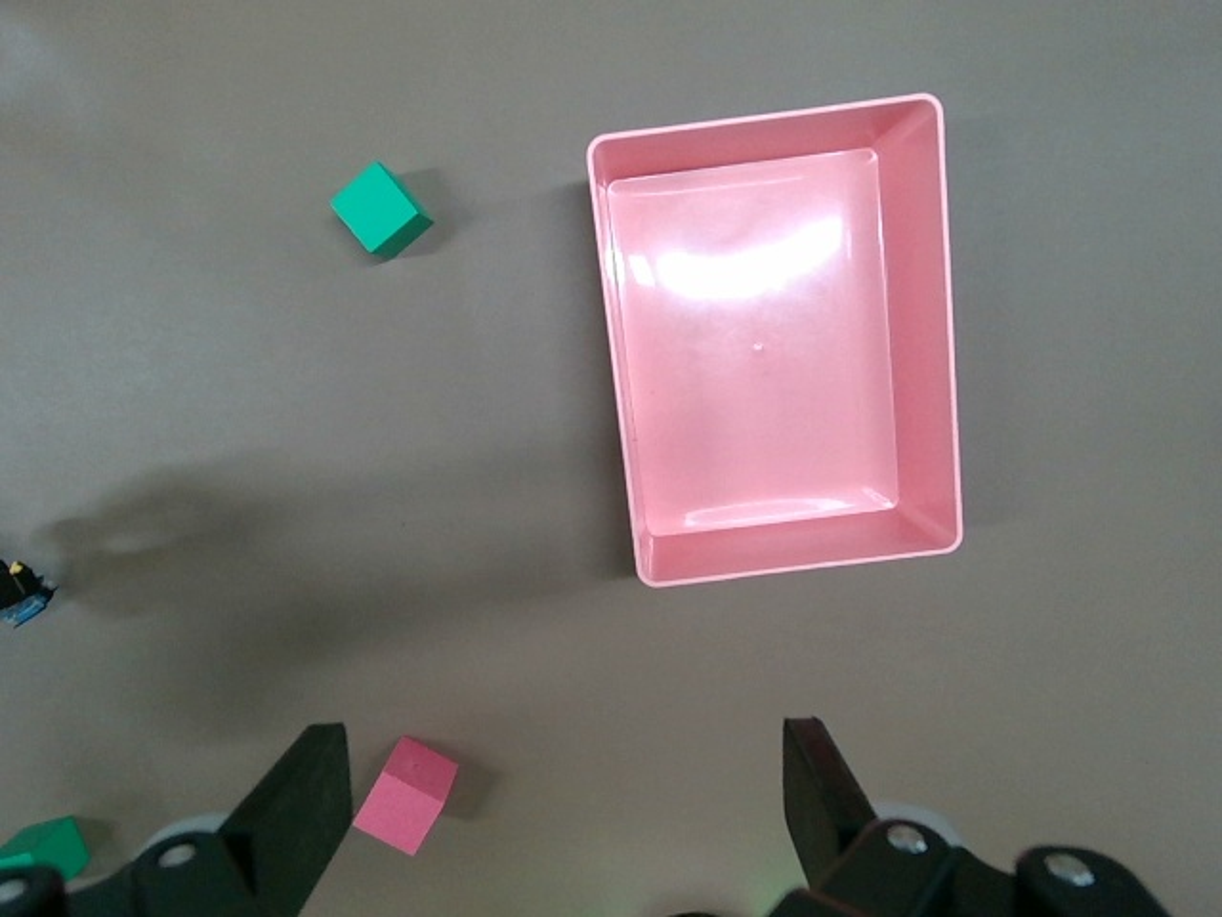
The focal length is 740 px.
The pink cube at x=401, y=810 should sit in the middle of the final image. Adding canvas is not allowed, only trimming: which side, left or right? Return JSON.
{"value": "right"}

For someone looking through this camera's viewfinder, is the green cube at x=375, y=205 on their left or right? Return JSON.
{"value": "left"}

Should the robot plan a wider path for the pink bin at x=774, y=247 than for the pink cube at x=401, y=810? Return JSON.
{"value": "yes"}

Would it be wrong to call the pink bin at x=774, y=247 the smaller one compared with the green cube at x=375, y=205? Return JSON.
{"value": "yes"}

